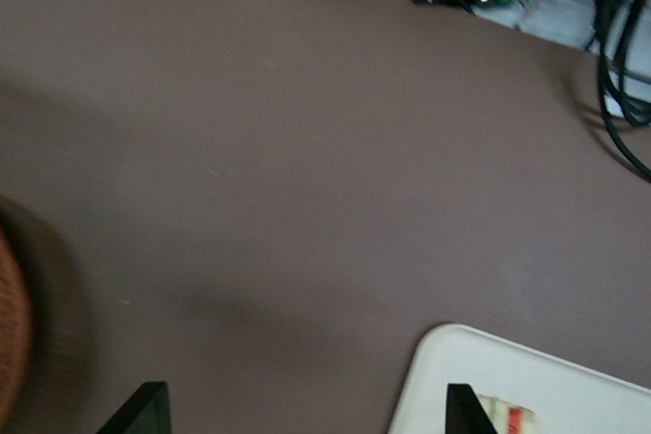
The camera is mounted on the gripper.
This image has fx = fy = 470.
The gripper, to aim squarely at the sandwich at column 517, row 411, must move in the image down.
For the fingertips to be even with the sandwich at column 517, row 411, the arm must advance 22 cm.
The sideways correction needed to align the end effector with the sandwich at column 517, row 411 is 16 cm right.
